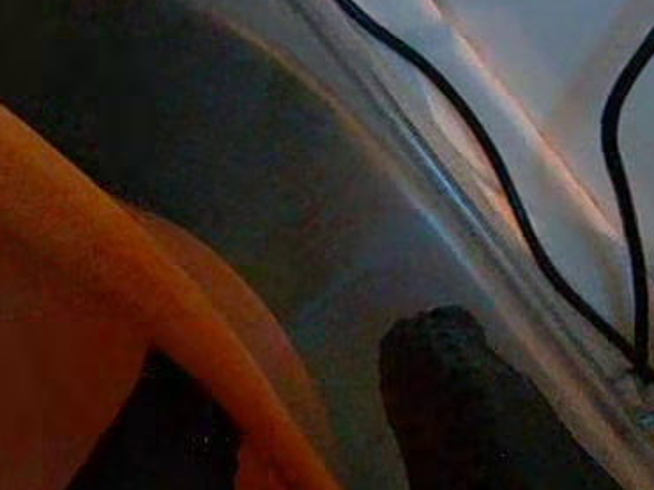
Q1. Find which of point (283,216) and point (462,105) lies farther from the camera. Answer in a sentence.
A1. Point (462,105) is deeper.

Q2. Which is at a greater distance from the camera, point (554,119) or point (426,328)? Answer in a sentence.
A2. Point (554,119) is the more distant one.

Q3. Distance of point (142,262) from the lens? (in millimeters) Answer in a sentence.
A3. I'd say 72 mm.

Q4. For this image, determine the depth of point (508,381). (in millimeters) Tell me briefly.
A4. Somewhere near 82 mm.

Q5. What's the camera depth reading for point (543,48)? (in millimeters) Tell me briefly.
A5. Roughly 364 mm from the viewpoint.

